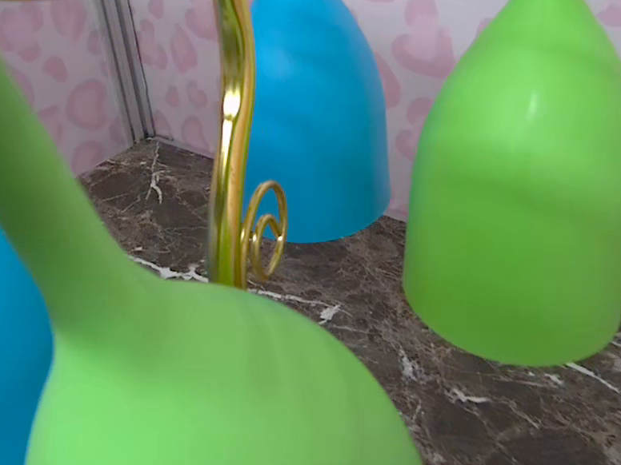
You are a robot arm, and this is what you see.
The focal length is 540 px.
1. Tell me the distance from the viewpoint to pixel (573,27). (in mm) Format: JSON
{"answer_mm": 173}
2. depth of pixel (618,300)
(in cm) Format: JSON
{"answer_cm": 20.3}
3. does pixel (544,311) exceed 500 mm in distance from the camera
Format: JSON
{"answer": false}
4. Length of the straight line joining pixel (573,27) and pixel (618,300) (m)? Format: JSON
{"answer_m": 0.094}
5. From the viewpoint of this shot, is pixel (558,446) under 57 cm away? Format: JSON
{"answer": true}
